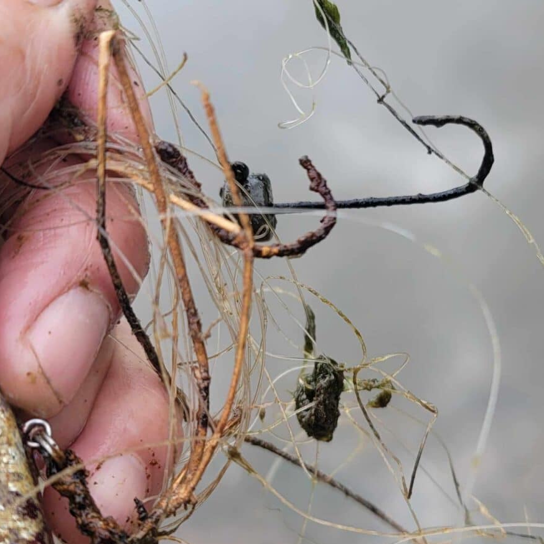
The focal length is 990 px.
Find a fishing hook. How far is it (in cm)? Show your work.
Location: (419, 197)
Edge pixels: (276, 207), (490, 144)
Size in pixels = √((490 − 276)² + (207 − 144)²) = 223 px
Actual size ≈ 2.6 cm
Distance from the camera = focal length × actual size ÷ size in pixels = 990 × 2.6 ÷ 223 = 11.5 cm
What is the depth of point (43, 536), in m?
0.109
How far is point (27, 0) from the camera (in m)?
0.106
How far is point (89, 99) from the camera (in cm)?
11.4
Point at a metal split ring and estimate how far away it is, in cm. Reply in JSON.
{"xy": [40, 436], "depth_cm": 11.2}
